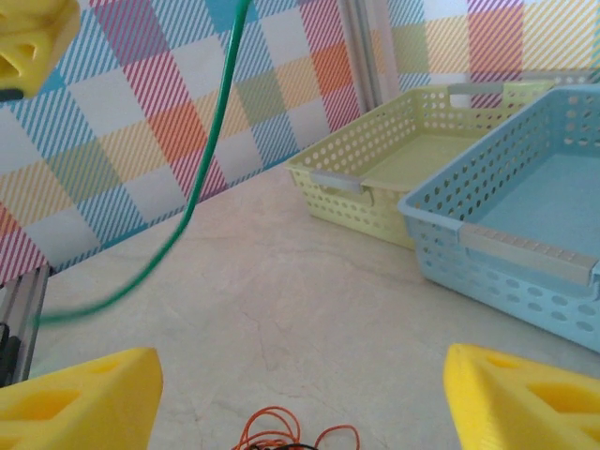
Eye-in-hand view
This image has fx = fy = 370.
The spot at pixel 539,236 and the spot at pixel 561,34: which of them is farther from the lens? The spot at pixel 561,34.
Now find how far the spot at pixel 599,141 is from the spot at pixel 287,41. About 53.7 cm.
What's the camera depth reading for the spot at pixel 506,38? About 52.5 cm.
How far into the scene is the spot at pixel 584,58, counting from the camera? About 45.6 cm.
What's the distance to the spot at pixel 202,235 from the camera position? About 55.9 cm.
Where along the depth axis is the spot at pixel 599,141, counting from the camera? About 41.0 cm.
Judging from the image, how far is the spot at pixel 584,58 from the spot at pixel 202,235? About 55.9 cm.
Find the distance between the spot at pixel 287,41 and the camera. About 71.2 cm.
